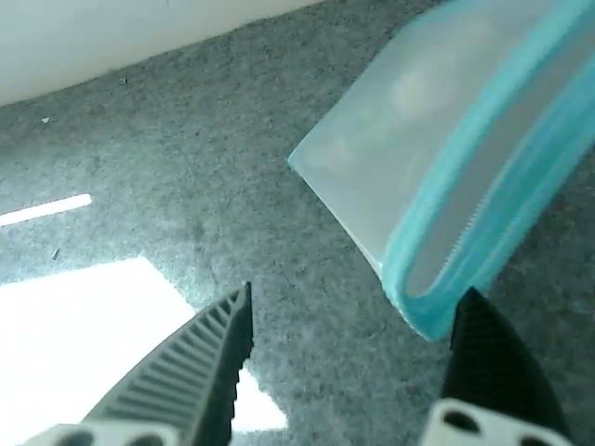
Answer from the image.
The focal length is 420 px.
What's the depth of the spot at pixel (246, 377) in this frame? 10 inches
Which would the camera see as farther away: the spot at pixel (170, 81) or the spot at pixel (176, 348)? The spot at pixel (170, 81)
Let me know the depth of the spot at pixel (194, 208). 13 inches
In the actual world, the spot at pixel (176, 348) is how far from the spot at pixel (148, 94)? 14 inches
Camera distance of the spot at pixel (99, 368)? 11 inches
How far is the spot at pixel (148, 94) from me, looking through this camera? 15 inches
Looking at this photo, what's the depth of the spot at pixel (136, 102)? 15 inches
